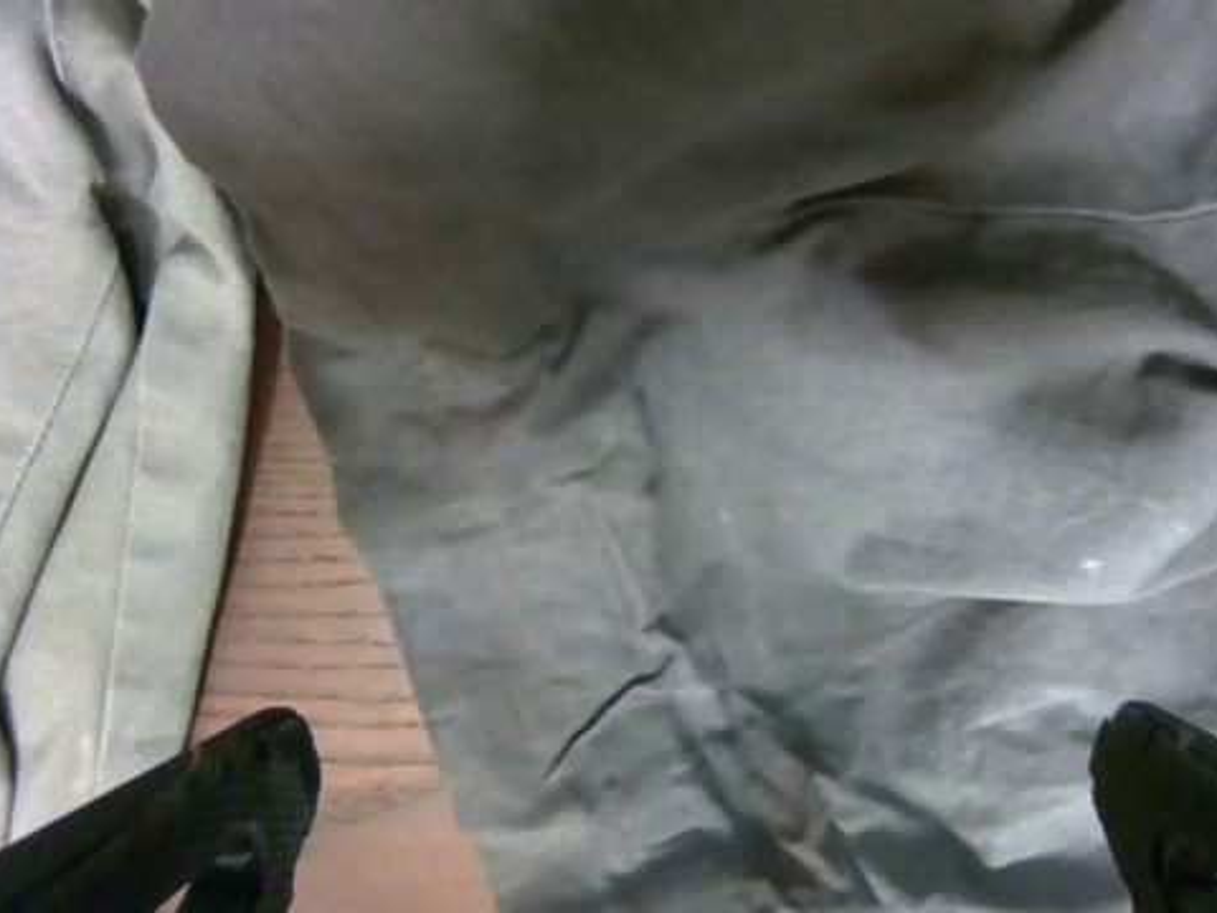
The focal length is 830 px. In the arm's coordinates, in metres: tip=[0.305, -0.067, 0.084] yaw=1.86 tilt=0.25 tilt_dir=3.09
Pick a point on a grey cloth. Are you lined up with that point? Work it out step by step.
Grey cloth: at (901, 343)
Going straight down, the gripper lands at: (669, 516)
Error right in the picture ≈ 0.048 m
Error up in the picture ≈ 0.040 m
Picture right, in the arm's axes = (cos(yaw), sin(yaw)) = (cos(1.86), sin(1.86)) = (-0.285, 0.958)
Picture up, in the arm's axes = (-sin(yaw), cos(yaw)) = (-0.958, -0.285)
Move = error right × picture right + error up × picture up = 0.048 × (-0.285, 0.958) + 0.040 × (-0.958, -0.285) = (-0.052, 0.035) m
Goal = tip + move = (0.305, -0.067) + (-0.052, 0.035) = (0.253, -0.032) m
Distance to move = √((-0.052)² + 0.035²) = 0.063 m
Lined up (within 0.02 m)? 0.063 ≥ 0.02, so no
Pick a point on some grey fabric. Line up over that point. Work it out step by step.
Grey fabric: at (69, 262)
Going straight down, the gripper lands at: (669, 516)
Error right in the picture ≈ -0.105 m
Error up in the picture ≈ 0.054 m
Picture right, in the arm's axes = (cos(yaw), sin(yaw)) = (cos(1.86), sin(1.86)) = (-0.285, 0.958)
Picture up, in the arm's axes = (-sin(yaw), cos(yaw)) = (-0.958, -0.285)
Move = error right × picture right + error up × picture up = -0.105 × (-0.285, 0.958) + 0.054 × (-0.958, -0.285) = (-0.022, -0.116) m
Goal = tip + move = (0.305, -0.067) + (-0.022, -0.116) = (0.283, -0.183) m
Distance to move = √((-0.022)² + (-0.116)²) = 0.118 m
Lined up before moving (within 0.02 m)? 0.118 ≥ 0.02, so no
